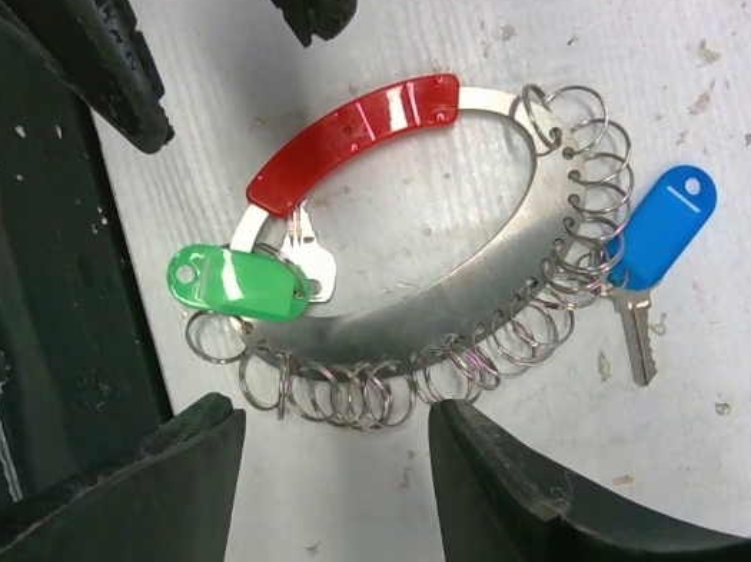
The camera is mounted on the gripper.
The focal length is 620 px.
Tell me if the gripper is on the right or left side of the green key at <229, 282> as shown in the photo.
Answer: right
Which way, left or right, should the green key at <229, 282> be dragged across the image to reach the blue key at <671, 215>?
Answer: right
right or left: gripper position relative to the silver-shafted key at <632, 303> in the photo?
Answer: left
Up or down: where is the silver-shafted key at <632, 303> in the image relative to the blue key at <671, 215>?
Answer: down
